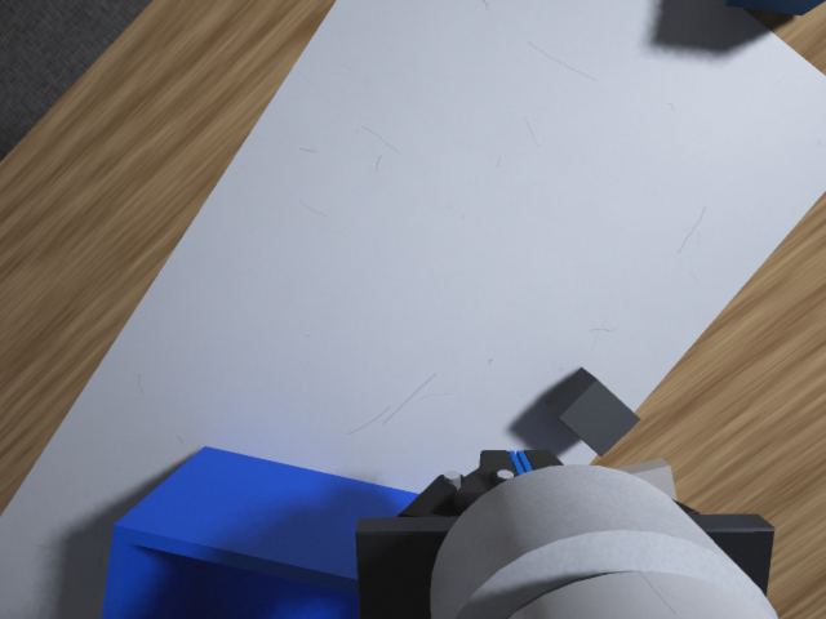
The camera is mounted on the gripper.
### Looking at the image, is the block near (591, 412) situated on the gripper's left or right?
Right!

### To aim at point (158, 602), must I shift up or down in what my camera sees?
I'd say down.

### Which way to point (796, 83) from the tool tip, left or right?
Should be right.

